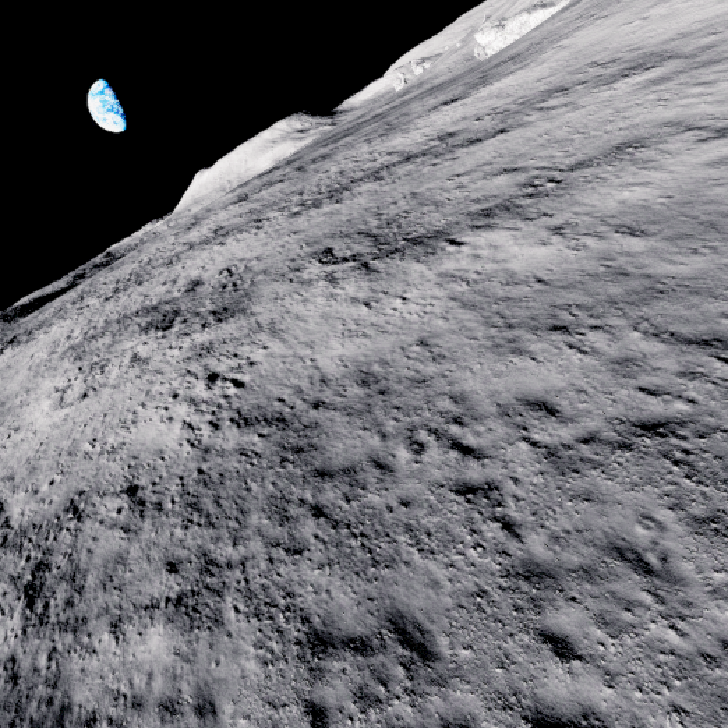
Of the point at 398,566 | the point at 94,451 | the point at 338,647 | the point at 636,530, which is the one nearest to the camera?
the point at 636,530

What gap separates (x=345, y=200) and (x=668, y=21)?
2596 cm

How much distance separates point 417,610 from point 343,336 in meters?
10.6

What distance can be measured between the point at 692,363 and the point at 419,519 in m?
7.17

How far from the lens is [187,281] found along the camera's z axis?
1451 inches

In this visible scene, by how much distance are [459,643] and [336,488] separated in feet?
15.3

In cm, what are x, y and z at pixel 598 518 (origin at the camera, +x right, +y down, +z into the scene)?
(436, 283, 835)

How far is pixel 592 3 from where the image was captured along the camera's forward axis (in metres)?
47.3

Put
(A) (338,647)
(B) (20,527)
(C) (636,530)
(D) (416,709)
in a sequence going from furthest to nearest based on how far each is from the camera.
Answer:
(B) (20,527) → (A) (338,647) → (C) (636,530) → (D) (416,709)

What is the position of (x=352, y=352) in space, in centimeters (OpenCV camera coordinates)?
(-42, -48, 1620)

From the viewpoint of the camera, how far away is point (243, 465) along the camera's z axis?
13801mm

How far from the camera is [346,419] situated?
1345 cm

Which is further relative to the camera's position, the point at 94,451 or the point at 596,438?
the point at 94,451

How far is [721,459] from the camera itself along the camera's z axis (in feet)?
27.1

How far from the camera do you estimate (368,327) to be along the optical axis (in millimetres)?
17100

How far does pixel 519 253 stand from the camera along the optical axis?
16717 mm

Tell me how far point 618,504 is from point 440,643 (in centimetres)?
411

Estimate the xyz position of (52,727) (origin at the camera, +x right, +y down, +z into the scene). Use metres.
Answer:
(-6.44, 7.47, 9.82)

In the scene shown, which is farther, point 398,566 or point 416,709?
point 398,566

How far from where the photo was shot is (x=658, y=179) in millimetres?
16617

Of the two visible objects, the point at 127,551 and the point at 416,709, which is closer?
the point at 416,709

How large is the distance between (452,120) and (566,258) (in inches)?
1173

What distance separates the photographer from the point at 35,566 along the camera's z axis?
47.5 feet
